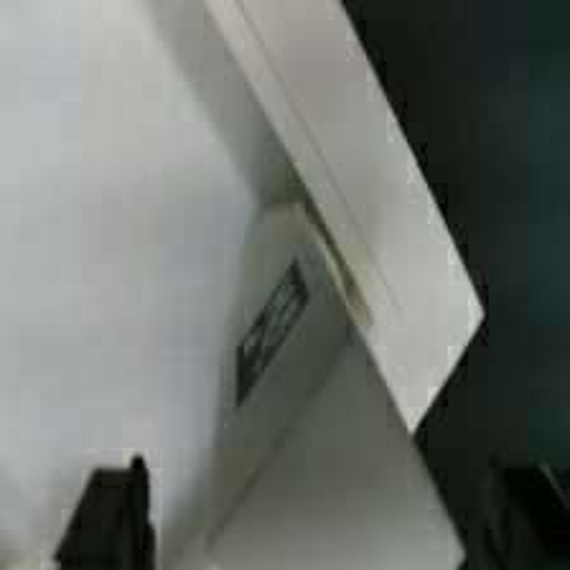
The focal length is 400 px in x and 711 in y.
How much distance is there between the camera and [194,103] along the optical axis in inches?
5.34

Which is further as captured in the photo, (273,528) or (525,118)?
(525,118)

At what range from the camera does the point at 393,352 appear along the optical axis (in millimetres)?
130

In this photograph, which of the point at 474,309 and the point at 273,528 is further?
the point at 474,309

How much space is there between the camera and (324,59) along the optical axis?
11.4 cm

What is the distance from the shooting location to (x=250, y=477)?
0.068 meters

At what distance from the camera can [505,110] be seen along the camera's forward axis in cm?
15.1

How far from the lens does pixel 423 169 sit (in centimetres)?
15.0

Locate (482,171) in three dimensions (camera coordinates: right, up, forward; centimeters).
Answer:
(7.3, 2.3, 15.3)

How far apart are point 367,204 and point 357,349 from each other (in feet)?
0.199

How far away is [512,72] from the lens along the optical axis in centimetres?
14.9

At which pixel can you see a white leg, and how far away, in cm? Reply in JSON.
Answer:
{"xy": [293, 319], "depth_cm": 8.7}

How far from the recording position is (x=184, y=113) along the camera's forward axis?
136 millimetres

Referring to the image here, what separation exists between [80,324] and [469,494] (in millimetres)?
162

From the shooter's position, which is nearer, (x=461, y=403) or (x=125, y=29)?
(x=125, y=29)

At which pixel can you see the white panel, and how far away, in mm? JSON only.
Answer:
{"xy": [115, 230], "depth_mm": 139}

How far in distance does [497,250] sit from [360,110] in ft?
0.254

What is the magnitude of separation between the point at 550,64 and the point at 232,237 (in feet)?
0.406

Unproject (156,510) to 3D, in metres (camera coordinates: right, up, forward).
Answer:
(-0.052, -0.050, 0.157)
